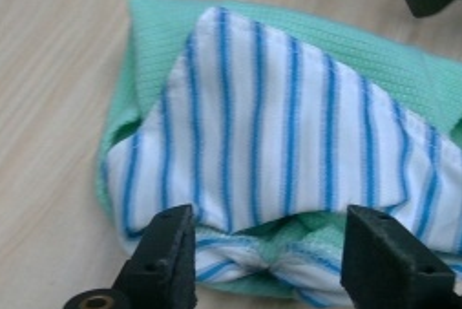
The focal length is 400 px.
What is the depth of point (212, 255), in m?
0.15
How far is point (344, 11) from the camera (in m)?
0.22
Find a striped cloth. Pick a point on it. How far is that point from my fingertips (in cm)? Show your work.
Where the fingertips would meet: pixel (269, 238), depth ~ 11.4 cm
Striped cloth: pixel (274, 141), depth ~ 14.2 cm
Ahead = object depth - fingertip depth = 14.2 - 11.4 = 2.8 cm
Right of the fingertips ~ 0.4 cm
Down from the fingertips ~ -3.3 cm
Total distance = sqrt(ahead**2 + right**2 + down**2) = sqrt(2.8**2 + 0.4**2 + (-3.3)**2) = 4.3 cm
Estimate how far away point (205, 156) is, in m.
0.15
